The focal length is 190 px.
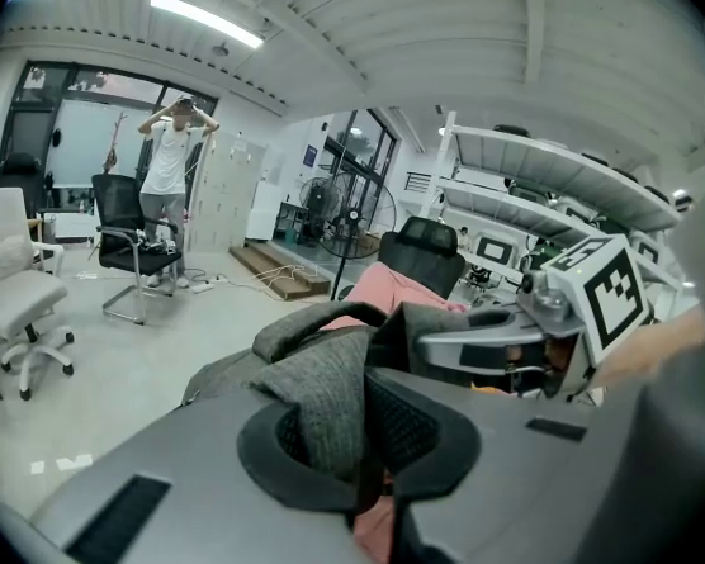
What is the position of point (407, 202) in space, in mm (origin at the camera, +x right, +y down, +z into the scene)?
(2299, -3318, 7404)

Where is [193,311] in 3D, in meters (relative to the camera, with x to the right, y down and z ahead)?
(-1.363, 0.264, 1.365)

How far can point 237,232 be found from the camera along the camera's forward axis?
3017 mm

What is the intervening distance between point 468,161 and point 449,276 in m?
1.250

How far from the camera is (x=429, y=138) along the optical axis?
241.41 inches

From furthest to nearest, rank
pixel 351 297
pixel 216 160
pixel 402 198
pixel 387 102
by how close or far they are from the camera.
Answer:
1. pixel 402 198
2. pixel 216 160
3. pixel 387 102
4. pixel 351 297

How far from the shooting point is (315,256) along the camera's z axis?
3344 mm

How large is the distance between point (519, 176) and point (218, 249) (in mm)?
4136

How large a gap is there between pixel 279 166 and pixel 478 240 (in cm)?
390.2

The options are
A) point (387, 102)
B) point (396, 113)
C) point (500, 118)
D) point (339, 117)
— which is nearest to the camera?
point (387, 102)

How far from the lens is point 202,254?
2.521m

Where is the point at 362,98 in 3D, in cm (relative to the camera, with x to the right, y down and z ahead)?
(13.0, -254.3, 200.3)

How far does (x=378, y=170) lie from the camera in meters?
6.410

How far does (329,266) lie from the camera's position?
3.049 meters

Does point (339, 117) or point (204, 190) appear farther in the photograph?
point (339, 117)

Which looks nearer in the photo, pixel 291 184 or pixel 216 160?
pixel 216 160

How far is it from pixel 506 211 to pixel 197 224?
380.1cm

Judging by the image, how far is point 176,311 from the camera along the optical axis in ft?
4.162

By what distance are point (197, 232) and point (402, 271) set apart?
3.140 metres

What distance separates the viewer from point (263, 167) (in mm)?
3212

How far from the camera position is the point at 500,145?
0.983m

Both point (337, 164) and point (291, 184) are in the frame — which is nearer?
point (291, 184)

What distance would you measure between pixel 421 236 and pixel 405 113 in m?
6.785
